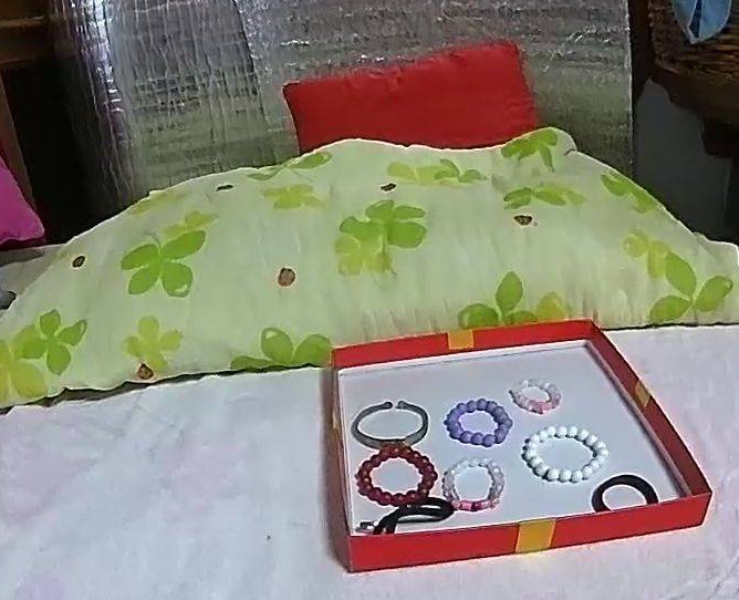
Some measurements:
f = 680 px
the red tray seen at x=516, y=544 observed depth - 42.5 cm
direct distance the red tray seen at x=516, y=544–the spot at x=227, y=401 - 32.9 cm
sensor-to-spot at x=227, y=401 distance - 64.2 cm
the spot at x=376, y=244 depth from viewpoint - 70.8 cm
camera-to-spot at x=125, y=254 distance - 73.0 cm
